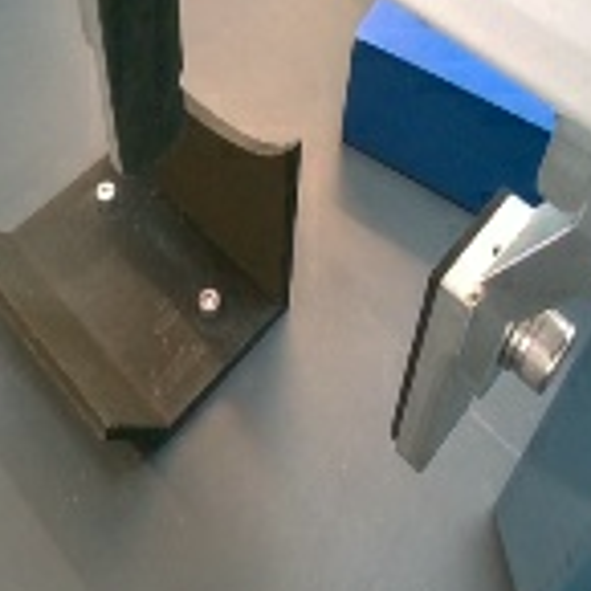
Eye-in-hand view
Input: What distance separates the spot at [311, 356] from the camera? Answer in centimetres.
Output: 29.3
Input: The spot at [112, 470] and the spot at [108, 91]: distance? Answer in centimetres.
Output: 14.4
Input: Between the spot at [67, 38] and the spot at [311, 356], how far is it? Answer in centimetres.
Output: 23.1
